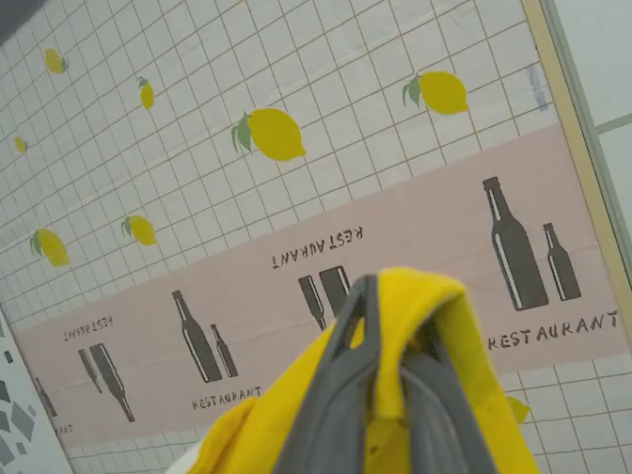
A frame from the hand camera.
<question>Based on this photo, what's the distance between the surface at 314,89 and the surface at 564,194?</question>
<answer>roughly 14.9 in</answer>
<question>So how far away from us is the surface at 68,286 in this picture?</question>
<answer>roughly 40.3 in</answer>
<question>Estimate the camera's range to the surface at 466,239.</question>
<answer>roughly 24.5 in</answer>
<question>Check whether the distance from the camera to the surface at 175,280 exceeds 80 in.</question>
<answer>no</answer>
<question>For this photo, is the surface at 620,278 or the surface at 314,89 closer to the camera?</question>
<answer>the surface at 620,278</answer>
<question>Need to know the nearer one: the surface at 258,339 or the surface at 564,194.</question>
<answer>the surface at 564,194</answer>
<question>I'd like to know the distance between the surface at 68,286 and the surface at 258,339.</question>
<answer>roughly 18.3 in</answer>
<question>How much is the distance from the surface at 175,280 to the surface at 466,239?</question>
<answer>roughly 21.1 in</answer>
